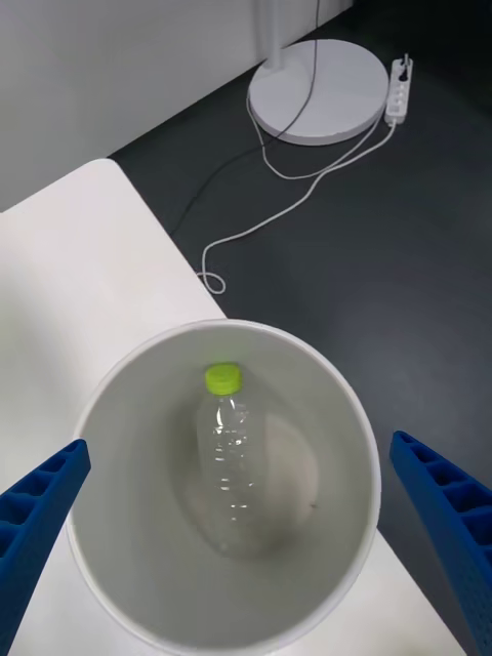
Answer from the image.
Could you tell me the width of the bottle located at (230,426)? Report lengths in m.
The breadth of the bottle located at (230,426) is about 0.058 metres.
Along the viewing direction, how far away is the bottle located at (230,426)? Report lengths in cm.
From where the picture was taken, the bottle located at (230,426) is about 35.1 centimetres away.
